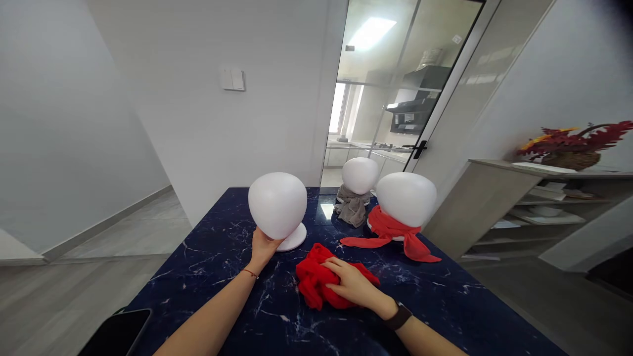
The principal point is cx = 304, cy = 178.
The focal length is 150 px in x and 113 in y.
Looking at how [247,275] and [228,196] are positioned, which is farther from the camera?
[228,196]

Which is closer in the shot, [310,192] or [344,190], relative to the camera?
[344,190]

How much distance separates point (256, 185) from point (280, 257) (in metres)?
0.287

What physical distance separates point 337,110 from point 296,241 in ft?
12.026

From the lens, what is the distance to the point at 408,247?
45.1cm

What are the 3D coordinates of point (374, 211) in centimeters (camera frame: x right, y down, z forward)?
(26.2, 16.5, 57.1)

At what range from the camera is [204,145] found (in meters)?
1.243

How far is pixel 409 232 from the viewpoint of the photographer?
47.6cm

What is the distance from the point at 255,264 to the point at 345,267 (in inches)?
8.36

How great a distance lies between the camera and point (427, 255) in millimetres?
442

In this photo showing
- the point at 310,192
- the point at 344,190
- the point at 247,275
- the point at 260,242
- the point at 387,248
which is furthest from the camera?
the point at 310,192

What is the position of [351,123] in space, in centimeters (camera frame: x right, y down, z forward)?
(95.9, -146.2, 307.3)

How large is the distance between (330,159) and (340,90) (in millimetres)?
1780

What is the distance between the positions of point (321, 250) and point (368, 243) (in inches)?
6.40

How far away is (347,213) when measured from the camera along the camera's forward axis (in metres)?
0.631

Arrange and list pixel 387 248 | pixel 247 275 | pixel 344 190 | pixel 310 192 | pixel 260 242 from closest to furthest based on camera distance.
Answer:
pixel 247 275
pixel 260 242
pixel 387 248
pixel 344 190
pixel 310 192

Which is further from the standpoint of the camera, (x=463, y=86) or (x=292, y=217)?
(x=463, y=86)

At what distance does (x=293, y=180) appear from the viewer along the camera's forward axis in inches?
16.32

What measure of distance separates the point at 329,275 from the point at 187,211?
1.075 metres

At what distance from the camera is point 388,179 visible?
0.495m

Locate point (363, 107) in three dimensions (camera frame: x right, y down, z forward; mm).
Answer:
(1078, -1711, 2795)

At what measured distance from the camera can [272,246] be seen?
40.3cm

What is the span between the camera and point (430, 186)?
0.442 metres
